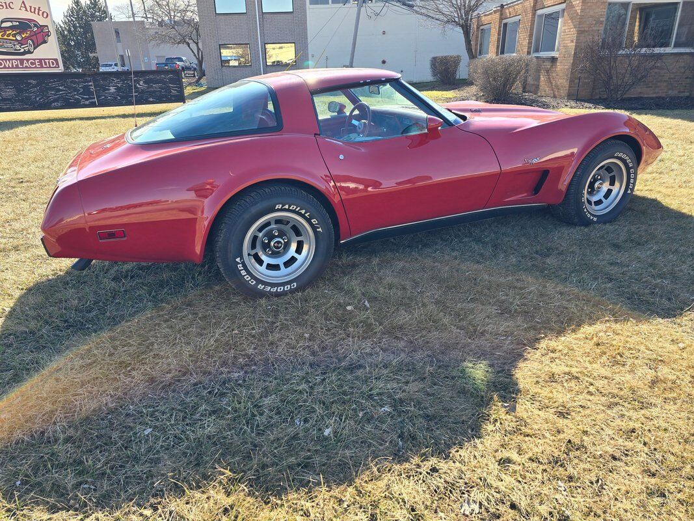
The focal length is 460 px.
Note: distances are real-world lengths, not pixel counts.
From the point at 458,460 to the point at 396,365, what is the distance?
66 cm

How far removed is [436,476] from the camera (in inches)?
74.5

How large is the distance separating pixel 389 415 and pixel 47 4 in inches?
825

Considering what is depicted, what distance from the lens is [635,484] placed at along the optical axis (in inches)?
72.5

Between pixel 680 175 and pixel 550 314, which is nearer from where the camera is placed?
pixel 550 314

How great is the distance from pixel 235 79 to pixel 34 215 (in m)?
26.3

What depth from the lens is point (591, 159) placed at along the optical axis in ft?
12.7

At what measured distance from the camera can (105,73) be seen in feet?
48.3

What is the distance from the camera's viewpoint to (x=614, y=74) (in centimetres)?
1210

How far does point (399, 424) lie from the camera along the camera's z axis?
215cm

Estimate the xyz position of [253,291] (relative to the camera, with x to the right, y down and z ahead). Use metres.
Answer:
(-0.62, 0.21, 3.09)

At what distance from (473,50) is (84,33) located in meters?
43.5

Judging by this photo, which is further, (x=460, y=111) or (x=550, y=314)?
(x=460, y=111)

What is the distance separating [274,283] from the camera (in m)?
3.12

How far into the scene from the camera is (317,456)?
1.99 metres

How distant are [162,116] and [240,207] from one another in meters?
1.30

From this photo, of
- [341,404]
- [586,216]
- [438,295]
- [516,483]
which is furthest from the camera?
[586,216]

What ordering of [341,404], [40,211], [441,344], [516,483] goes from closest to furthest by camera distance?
[516,483], [341,404], [441,344], [40,211]

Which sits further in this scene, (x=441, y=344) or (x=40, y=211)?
(x=40, y=211)

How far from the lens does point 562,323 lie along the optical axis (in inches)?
113

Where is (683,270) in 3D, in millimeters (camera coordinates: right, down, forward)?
(2479, 74, 3408)

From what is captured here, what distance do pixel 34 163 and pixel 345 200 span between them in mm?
6622

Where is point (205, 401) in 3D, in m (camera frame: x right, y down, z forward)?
(-0.70, 0.70, 2.31)
